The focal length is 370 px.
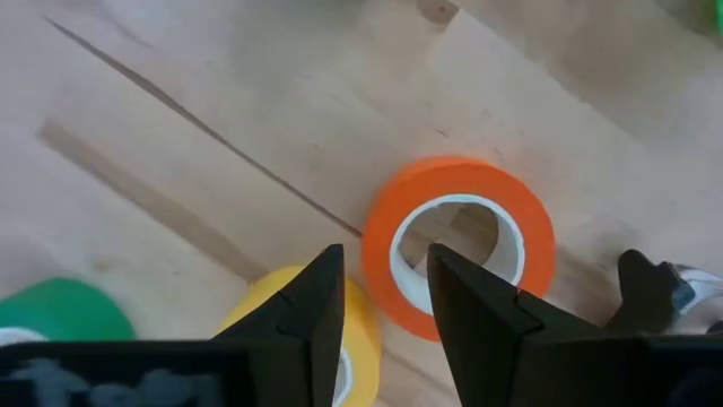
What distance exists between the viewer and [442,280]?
92mm

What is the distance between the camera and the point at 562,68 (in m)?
0.124

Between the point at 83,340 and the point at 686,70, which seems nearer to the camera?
the point at 686,70

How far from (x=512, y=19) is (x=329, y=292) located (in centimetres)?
10.9

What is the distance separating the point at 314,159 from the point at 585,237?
106 millimetres

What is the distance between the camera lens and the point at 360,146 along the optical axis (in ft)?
0.449

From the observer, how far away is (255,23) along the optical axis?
0.429 feet

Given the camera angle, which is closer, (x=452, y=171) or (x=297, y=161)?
(x=452, y=171)

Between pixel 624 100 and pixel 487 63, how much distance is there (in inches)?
1.90

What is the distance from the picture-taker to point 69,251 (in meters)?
0.160

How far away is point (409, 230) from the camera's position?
0.473 feet

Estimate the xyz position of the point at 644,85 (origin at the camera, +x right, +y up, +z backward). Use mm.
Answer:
(96, 40, -123)

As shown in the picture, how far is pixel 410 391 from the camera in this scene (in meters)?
0.159

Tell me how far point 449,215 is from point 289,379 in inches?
4.18

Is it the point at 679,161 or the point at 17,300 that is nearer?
the point at 679,161

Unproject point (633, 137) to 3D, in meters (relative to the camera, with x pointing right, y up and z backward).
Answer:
(0.095, 0.023, -0.127)

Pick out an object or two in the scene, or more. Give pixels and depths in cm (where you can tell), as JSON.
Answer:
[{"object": "green roll", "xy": [59, 311], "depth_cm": 14.9}, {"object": "yellow roll", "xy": [351, 332]}, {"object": "orange tape roll", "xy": [462, 245]}]

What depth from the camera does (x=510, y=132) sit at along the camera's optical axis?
13.0cm
